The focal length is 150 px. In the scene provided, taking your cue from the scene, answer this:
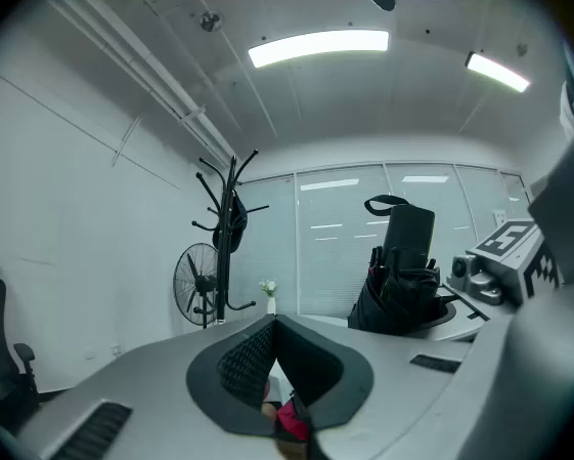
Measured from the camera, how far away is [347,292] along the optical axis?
1.48 m

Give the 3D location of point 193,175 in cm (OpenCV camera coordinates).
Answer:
(-139.4, -83.1, 203.6)

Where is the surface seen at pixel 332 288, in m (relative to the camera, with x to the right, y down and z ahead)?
(0.476, 0.610, 1.530)

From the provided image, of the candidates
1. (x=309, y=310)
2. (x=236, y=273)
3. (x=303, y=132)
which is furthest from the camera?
(x=303, y=132)

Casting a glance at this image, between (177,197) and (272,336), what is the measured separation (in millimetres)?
2232

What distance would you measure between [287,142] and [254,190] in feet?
2.85

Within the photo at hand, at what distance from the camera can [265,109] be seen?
1648mm

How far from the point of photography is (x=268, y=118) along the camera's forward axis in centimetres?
181.3

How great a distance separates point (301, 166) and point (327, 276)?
4.583ft

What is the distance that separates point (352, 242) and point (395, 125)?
6.249 feet

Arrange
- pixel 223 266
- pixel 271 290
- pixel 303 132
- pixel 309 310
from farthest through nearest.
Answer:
pixel 303 132 > pixel 309 310 > pixel 271 290 > pixel 223 266

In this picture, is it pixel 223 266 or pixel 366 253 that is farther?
pixel 366 253

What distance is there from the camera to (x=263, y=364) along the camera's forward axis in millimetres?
78

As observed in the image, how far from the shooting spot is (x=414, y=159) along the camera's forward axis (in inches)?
62.79

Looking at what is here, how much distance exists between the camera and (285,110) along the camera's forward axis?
6.719 ft

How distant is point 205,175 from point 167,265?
1.53 meters

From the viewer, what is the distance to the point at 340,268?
156.1 cm

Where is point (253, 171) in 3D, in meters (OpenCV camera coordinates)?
(-0.483, -0.851, 2.130)

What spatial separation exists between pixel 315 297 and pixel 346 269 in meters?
0.44

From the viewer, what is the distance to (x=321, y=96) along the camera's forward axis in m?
1.84

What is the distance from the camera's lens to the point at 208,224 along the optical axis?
2101 millimetres

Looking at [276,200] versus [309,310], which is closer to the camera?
[309,310]

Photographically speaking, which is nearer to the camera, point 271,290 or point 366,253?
point 271,290
